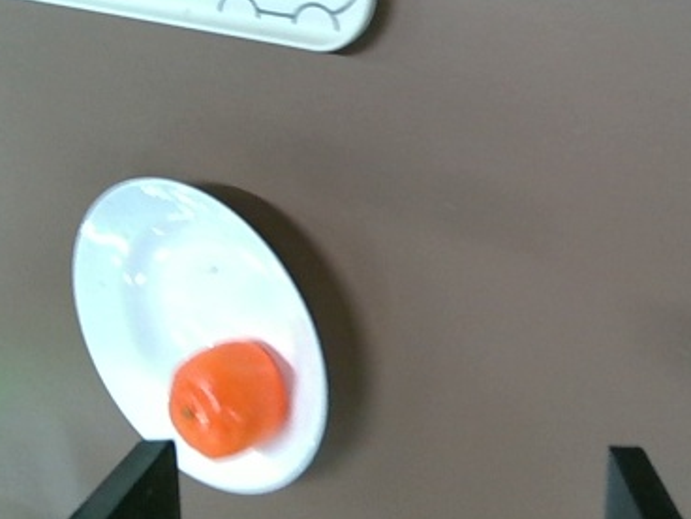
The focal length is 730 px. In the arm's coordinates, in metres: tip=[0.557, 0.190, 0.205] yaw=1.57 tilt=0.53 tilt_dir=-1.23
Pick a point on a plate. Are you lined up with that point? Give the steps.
Plate: pixel (175, 277)
Where the gripper would land: (635, 210)
Offset right in the image ≈ -0.307 m
Offset up in the image ≈ -0.089 m
Image right, in the arm's axes = (cos(yaw), sin(yaw)) = (cos(1.57), sin(1.57)) = (0.001, 1.000)
Image up, in the arm's axes = (-sin(yaw), cos(yaw)) = (-1.000, 0.001)
Move = offset right · image right + offset up · image up = -0.307 · (0.001, 1.000) + (-0.089) · (-1.000, 0.001) = (0.089, -0.307) m
Target = tip + move = (0.557, 0.190) + (0.089, -0.307) = (0.646, -0.117) m
Length of the move = √(0.089² + (-0.307)²) = 0.320 m
Lined up (within 0.02 m)? 0.320 ≥ 0.02, so no
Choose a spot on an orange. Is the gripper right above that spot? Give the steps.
Orange: pixel (230, 408)
Where the gripper would land: (635, 210)
Offset right in the image ≈ -0.222 m
Offset up in the image ≈ -0.143 m
Image right, in the arm's axes = (cos(yaw), sin(yaw)) = (cos(1.57), sin(1.57)) = (0.001, 1.000)
Image up, in the arm's axes = (-sin(yaw), cos(yaw)) = (-1.000, 0.001)
Move = offset right · image right + offset up · image up = -0.222 · (0.001, 1.000) + (-0.143) · (-1.000, 0.001) = (0.143, -0.222) m
Target = tip + move = (0.557, 0.190) + (0.143, -0.222) = (0.700, -0.032) m
Length of the move = √(0.143² + (-0.222)²) = 0.264 m
Lined up (within 0.02 m)? 0.264 ≥ 0.02, so no
